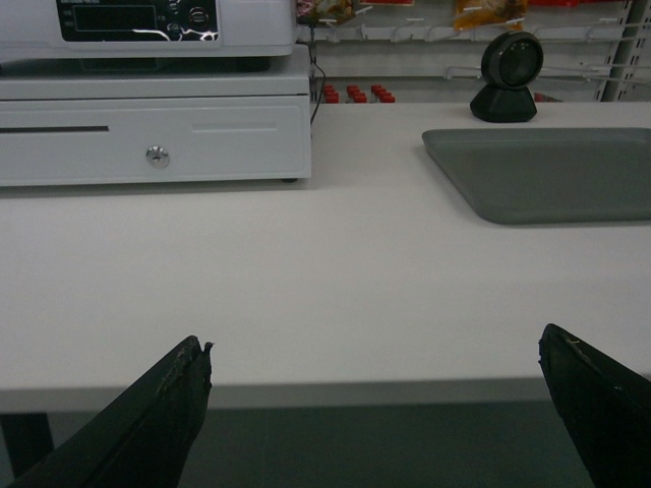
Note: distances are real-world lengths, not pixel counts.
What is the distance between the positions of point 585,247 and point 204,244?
318 millimetres

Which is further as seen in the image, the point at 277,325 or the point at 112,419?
the point at 277,325

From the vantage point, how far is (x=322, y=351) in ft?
0.776

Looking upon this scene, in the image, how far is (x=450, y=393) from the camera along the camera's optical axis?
22.5 centimetres

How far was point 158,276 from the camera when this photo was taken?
11.97 inches

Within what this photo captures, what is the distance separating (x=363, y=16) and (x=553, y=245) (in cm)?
107.9

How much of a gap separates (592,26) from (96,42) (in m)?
1.383

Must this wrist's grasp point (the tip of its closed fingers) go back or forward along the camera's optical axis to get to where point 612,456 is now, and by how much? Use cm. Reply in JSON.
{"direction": "back", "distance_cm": 2.2}

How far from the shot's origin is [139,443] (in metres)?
0.072

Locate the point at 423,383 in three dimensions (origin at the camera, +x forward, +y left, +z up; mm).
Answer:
(221, -50, -72)

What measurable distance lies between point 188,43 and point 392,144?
1.032 ft

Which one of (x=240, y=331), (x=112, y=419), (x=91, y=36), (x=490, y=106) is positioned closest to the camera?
(x=112, y=419)

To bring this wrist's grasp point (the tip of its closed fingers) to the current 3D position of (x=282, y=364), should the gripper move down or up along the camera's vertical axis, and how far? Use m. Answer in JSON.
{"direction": "down", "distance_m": 0.041}

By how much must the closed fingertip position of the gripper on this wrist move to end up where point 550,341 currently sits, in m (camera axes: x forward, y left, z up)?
(-0.004, -0.043, 0.001)

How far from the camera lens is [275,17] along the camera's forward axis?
0.363m

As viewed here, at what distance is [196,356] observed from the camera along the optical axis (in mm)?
94

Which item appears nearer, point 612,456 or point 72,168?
point 612,456

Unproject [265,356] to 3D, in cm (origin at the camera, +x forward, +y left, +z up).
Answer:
(23.3, 3.7, -6.0)

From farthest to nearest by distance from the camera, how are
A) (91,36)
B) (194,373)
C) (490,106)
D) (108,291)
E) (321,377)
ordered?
(490,106), (91,36), (108,291), (321,377), (194,373)

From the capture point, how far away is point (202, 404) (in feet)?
0.323

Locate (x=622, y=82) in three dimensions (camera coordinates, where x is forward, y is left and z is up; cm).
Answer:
(129.9, -93.3, 53.8)

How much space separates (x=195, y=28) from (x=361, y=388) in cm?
33.2

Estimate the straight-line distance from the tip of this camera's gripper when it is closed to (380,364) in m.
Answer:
0.136

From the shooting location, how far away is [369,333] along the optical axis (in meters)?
0.250

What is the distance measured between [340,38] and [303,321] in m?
1.156

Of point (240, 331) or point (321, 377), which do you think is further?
point (240, 331)

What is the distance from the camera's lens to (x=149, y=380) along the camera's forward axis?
81 mm
